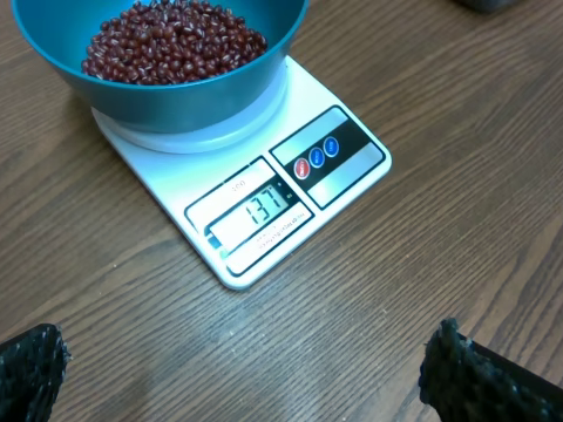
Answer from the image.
The camera is separated from the spot at pixel [146, 402] by 8.2 inches.
The spot at pixel [6, 332] appears at a camera distance of 8.5 inches.
Looking at the spot at pixel [183, 167] and the spot at pixel [557, 217], the one further back is the spot at pixel [557, 217].
Along the camera's viewing axis, the spot at pixel [263, 389] is 8.6 inches out.
The camera is separated from the spot at pixel [489, 66] by 13.8 inches.
Relative to the camera, the spot at pixel [109, 190] sits at a depth of 10.3 inches.
The estimated distance from the spot at pixel [6, 332] to the spot at pixel [109, 190] is 4.3 inches.
